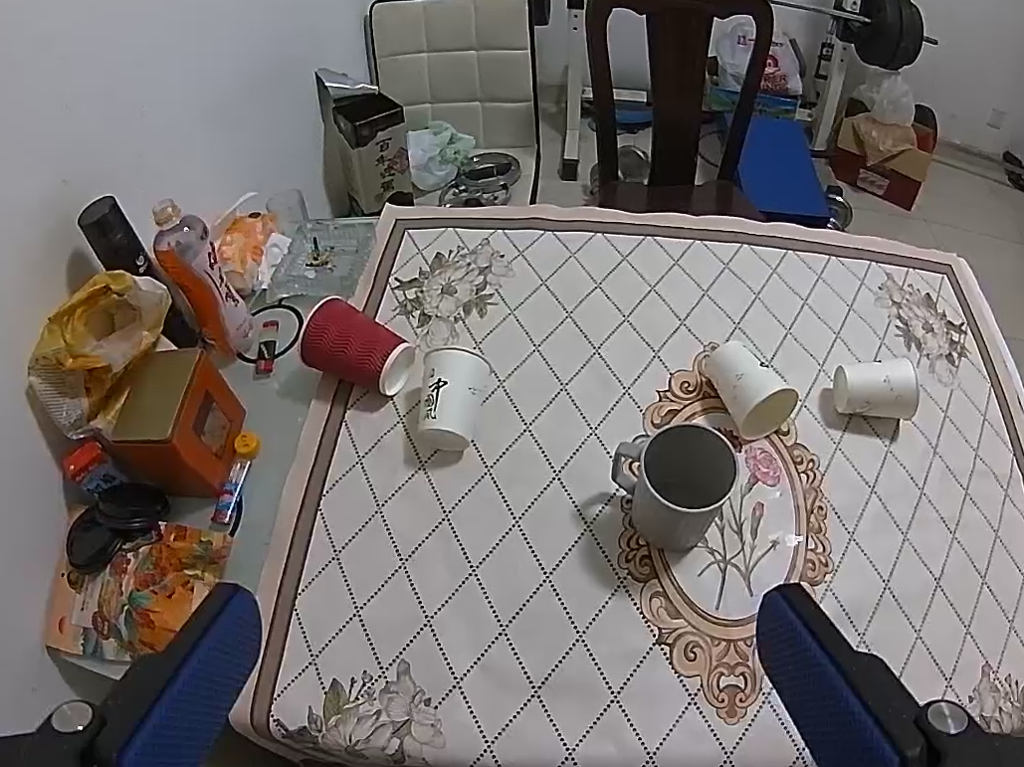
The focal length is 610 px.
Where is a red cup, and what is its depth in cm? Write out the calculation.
Pixel: (342, 342)
Endpoints: (347, 379), (370, 317)
Size in the image = sqrt((370 - 347)**2 + (379 - 317)**2) = 66 px
Real size ~ 7.0 cm
Distance = focal length * real size / size in the image = 610 * 7.0 / 66 = 64.7 cm
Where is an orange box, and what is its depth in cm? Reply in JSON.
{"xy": [177, 428], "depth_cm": 52.6}
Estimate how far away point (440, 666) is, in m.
0.497
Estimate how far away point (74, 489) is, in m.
0.575
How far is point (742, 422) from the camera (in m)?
0.569
